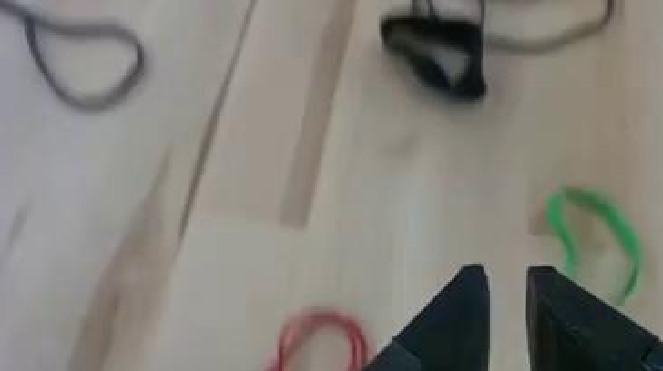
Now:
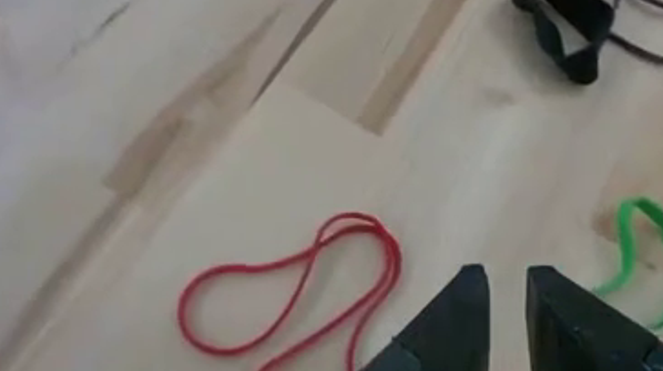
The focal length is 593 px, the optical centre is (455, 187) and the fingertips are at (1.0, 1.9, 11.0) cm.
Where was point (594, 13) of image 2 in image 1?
[464, 33]
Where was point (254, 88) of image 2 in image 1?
[174, 230]
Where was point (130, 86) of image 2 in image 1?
[60, 278]
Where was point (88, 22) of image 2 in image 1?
out of view
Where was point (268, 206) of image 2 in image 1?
[226, 335]
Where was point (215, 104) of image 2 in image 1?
[145, 262]
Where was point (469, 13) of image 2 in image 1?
[348, 76]
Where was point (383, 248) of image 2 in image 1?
[345, 335]
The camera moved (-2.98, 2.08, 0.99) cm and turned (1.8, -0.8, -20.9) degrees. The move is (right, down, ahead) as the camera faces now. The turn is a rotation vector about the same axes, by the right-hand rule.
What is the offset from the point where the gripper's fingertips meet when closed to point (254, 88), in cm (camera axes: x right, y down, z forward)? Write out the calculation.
Match in image 1: (174, 230)
Lens distortion: small
With the camera's turn undone = (174, 230) rotated by (-1.8, 0.8, 20.9) degrees = (184, 147)
Disparity in x = 184 - 254 = -70 px
Pixels from centre = 184 - 455 = -271 px
Depth = (focal length × move right - pixels from centre × move ahead) / disparity = (593 × (-2.98) - (-271) × 0.99) / (-70) = (-1767.14 - (-268.29)) / (-70) = -1498.85 / (-70) = 21.4 cm
Right of the camera = (x - centre x) × depth / focal length = (254 - 455) × 21.4 / 593 = -7.3 cm
Down from the camera = (y - centre y) × depth / focal length = (88 - 187) × 21.4 / 593 = -3.6 cm
Offset = (right, down, depth) - fingertips = (-7.3, -3.6, 21.4) - (1.0, 1.9, 11.0) = (-8.3, -5.5, 10.4) cm
Between the fingers? no
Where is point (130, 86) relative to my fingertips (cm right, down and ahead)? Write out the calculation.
Match in image 1: (60, 278)
Lens distortion: small
With the camera's turn undone = (60, 278) rotated by (-1.8, 0.8, 20.9) degrees = (61, 151)
Disparity in x = 61 - 130 = -69 px
Pixels from centre = 61 - 455 = -394 px
Depth = (focal length × move right - pixels from centre × move ahead) / disparity = (593 × (-2.98) - (-394) × 0.99) / (-69) = (-1767.14 - (-390.06)) / (-69) = -1377.08 / (-69) = 20.0 cm
Right of the camera ≈ -11.1 cm
Down from the camera ≈ -3.5 cm
Offset = (right, down, depth) - fingertips = (-11.1, -3.5, 20.0) - (1.0, 1.9, 11.0) = (-12.1, -5.4, 9.0) cm
Between the fingers? no
